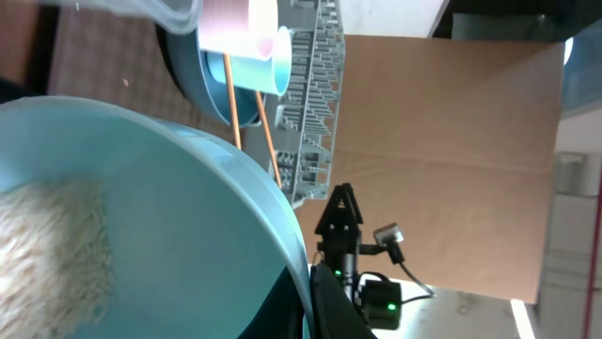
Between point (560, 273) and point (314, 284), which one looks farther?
point (560, 273)

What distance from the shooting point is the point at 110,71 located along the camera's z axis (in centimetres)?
22.6

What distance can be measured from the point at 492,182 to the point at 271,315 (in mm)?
1071

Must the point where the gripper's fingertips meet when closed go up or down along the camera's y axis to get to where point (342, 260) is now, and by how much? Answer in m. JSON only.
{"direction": "down", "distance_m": 0.106}

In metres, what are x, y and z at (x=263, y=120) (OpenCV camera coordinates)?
(-0.052, -0.065, 0.402)

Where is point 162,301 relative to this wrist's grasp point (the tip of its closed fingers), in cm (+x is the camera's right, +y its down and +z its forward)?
(-6.3, 2.6, 4.1)

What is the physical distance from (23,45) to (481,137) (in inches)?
41.89

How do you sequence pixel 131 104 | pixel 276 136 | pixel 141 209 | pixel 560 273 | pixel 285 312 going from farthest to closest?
pixel 560 273, pixel 276 136, pixel 131 104, pixel 141 209, pixel 285 312

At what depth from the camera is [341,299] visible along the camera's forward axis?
6.8 cm

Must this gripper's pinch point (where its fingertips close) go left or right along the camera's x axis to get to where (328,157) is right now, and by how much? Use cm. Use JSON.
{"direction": "right", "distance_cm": 7.8}

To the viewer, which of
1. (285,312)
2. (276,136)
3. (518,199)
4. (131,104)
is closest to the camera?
(285,312)

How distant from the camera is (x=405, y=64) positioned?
1.00 metres

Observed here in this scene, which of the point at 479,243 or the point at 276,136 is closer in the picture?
the point at 276,136

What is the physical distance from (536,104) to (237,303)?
111.4 centimetres

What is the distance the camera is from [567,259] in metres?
2.63

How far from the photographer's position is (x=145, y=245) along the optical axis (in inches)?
5.21

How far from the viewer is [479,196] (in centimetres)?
95.8

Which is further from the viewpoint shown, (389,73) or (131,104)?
(389,73)

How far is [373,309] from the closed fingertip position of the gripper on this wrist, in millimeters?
425

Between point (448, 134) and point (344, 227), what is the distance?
69.3cm

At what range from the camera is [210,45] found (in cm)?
28.3

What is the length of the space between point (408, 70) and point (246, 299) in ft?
3.35

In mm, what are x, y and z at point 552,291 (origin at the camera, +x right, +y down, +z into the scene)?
(2195, 1070, 2664)

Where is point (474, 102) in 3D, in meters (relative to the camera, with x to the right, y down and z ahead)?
(0.541, -0.214, 0.960)

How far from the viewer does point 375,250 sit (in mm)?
471

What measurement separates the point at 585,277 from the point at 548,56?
269.4 cm

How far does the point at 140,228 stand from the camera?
0.427 feet
